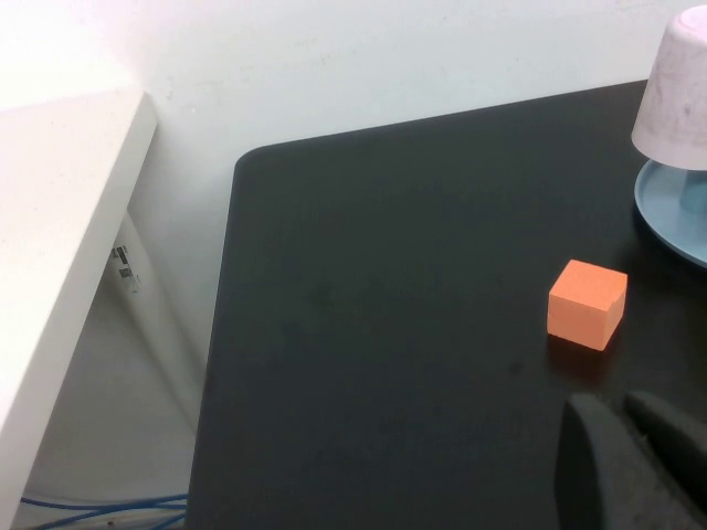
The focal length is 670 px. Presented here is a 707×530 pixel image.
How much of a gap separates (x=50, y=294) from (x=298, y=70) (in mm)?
367

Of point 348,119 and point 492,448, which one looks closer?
point 492,448

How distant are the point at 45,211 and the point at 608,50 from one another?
56.7 cm

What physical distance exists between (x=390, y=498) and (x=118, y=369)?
715 millimetres

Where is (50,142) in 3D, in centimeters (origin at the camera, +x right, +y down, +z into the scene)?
(-28.7, -12.2, 63.6)

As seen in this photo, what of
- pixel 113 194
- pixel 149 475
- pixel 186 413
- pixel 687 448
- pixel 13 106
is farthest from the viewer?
pixel 149 475

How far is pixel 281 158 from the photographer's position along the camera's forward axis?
2.339 feet

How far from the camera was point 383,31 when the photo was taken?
0.68 metres

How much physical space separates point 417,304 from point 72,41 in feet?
1.45

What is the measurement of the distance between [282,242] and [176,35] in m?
0.25

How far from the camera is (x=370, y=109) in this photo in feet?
2.42

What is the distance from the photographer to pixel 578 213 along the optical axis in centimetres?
56.6

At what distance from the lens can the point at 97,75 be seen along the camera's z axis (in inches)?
27.39

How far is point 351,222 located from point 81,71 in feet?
1.09

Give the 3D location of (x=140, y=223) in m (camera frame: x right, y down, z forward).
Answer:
(-0.263, -0.060, 0.825)

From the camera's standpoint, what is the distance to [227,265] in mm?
584

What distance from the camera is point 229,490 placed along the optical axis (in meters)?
0.41

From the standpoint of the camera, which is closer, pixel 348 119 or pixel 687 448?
pixel 687 448

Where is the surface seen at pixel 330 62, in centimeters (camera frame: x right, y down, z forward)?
(-2.6, -21.8, 69.9)

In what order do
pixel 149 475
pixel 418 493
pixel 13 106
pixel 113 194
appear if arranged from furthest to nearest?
pixel 149 475 → pixel 13 106 → pixel 113 194 → pixel 418 493

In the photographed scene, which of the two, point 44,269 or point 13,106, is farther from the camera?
point 13,106

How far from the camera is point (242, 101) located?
28.44 inches

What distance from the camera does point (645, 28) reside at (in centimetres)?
69.3
